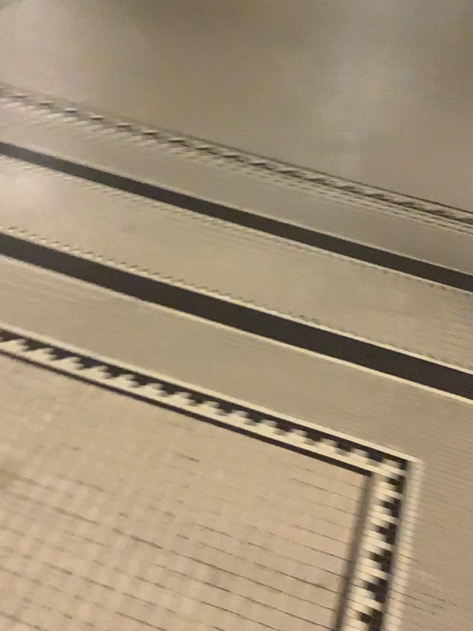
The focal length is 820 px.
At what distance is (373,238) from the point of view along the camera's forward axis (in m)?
3.02

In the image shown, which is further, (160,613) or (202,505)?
(202,505)

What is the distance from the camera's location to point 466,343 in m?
2.55

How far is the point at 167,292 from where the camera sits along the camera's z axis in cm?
252

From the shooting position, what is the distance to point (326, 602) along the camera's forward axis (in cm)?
171

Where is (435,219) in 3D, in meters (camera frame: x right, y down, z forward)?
(0.78, -0.38, 3.24)

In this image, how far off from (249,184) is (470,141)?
55.2 inches

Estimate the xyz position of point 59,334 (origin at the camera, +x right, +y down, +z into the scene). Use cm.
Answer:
(-49, 5, 228)

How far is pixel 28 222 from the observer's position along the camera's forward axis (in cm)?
274

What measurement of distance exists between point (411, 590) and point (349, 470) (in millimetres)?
341

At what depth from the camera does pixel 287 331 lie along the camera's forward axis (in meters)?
2.45

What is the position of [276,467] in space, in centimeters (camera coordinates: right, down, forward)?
(10, 36, 200)

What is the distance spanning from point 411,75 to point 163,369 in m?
3.19

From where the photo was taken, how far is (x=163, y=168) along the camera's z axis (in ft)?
10.6

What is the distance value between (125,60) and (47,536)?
303cm

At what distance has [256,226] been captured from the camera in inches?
116

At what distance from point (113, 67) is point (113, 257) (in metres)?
1.78

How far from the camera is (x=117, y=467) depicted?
6.32 feet

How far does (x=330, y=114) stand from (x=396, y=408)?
2.16m
